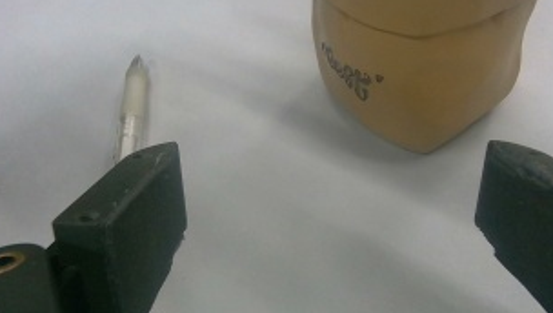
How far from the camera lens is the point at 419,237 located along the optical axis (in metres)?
0.137

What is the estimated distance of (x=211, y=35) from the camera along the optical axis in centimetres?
24.6

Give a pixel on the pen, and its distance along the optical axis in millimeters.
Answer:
(131, 108), 208 millimeters

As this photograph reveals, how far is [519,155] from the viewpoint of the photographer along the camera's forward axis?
84mm

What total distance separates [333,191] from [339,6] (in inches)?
2.74

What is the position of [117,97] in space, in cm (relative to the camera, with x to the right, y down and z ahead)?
(-8.9, -3.3, 22.9)

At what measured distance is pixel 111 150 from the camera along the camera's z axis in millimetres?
204

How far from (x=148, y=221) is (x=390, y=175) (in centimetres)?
10.4

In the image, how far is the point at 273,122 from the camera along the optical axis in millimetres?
189

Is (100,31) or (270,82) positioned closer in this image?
(270,82)

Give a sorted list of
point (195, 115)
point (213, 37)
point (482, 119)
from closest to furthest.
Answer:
point (482, 119), point (195, 115), point (213, 37)

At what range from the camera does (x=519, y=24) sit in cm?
12.3

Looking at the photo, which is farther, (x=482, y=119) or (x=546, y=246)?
(x=482, y=119)

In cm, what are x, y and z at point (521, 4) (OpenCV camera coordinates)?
(7.3, -4.5, 11.4)

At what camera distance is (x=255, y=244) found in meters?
0.152

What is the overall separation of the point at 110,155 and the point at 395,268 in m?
0.146

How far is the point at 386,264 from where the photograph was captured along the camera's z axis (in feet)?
0.441
